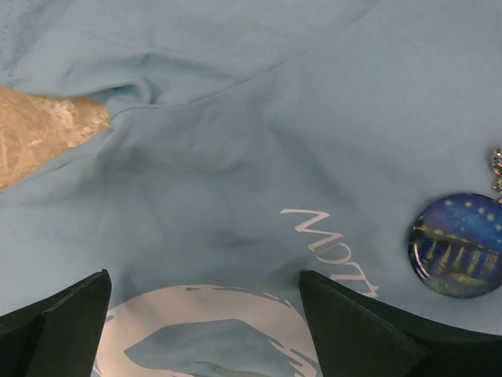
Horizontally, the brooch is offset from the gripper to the right.
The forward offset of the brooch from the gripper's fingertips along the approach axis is 0.6 centimetres.
